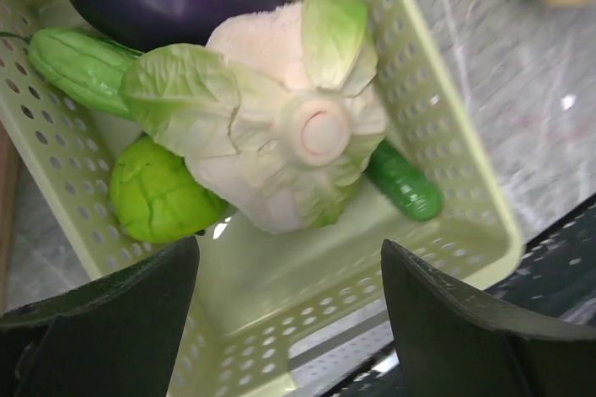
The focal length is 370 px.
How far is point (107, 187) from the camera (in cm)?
22.4
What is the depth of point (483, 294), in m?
0.091
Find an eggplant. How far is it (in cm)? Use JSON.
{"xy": [147, 24], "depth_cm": 19.6}
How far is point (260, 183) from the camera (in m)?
0.185
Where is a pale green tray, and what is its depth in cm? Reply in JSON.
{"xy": [281, 284], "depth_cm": 27.0}
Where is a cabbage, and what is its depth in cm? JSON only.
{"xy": [259, 104], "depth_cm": 16.8}
